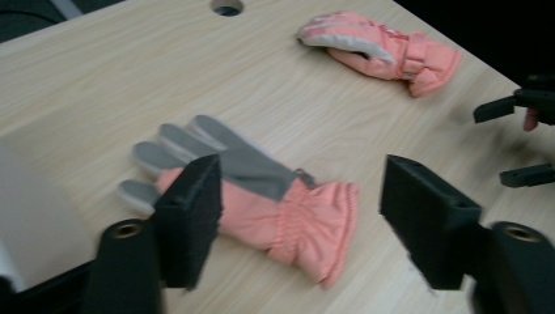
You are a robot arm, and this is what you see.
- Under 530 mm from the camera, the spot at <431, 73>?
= yes
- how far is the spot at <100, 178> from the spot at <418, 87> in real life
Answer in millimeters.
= 378
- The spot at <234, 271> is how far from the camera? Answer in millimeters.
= 247
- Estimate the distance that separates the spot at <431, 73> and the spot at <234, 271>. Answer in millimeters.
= 325
